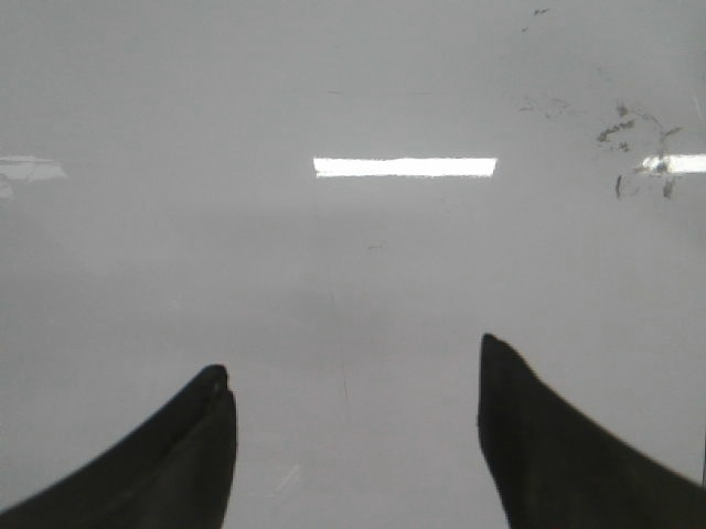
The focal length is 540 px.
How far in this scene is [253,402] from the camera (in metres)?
0.374

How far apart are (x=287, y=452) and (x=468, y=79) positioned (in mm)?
276

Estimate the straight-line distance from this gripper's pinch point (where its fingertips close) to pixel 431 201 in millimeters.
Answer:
247

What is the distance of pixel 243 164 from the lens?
35.0cm

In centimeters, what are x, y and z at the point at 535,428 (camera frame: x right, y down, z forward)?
(2.9, 2.8, 8.6)

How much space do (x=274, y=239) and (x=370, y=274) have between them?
0.220 ft

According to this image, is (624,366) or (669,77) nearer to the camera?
(669,77)

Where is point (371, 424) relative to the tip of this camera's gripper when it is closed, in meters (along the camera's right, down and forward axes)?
(0.012, 0.087, 0.259)

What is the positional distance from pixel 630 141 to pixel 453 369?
184 mm

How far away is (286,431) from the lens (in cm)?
37.7

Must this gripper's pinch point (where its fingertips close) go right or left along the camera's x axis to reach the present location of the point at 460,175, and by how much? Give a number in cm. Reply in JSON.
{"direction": "right", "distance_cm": 6.8}

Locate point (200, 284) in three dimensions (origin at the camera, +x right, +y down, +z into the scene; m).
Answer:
(-0.099, 0.022, 0.362)

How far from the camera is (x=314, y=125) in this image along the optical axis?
345mm

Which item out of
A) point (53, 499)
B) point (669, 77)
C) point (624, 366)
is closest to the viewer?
point (53, 499)

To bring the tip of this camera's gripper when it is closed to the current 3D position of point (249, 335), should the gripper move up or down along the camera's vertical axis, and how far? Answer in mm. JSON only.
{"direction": "down", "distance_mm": 24}

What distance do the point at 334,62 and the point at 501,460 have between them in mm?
287

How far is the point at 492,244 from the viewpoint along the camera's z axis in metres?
0.353

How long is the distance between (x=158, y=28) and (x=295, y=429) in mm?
277

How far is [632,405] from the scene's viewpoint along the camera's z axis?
37.1 cm

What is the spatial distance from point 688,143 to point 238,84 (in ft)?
0.933

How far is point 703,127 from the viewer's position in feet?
1.119

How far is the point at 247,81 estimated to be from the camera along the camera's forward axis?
0.343 metres

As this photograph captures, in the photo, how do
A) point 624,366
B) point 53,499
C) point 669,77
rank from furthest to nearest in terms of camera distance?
point 624,366 → point 669,77 → point 53,499

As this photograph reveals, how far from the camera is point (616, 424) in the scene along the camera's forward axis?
0.374 metres

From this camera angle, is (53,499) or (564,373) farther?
(564,373)

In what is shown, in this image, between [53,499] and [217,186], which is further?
[217,186]

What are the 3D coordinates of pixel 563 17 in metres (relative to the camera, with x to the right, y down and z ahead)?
(0.130, -0.143, 0.334)
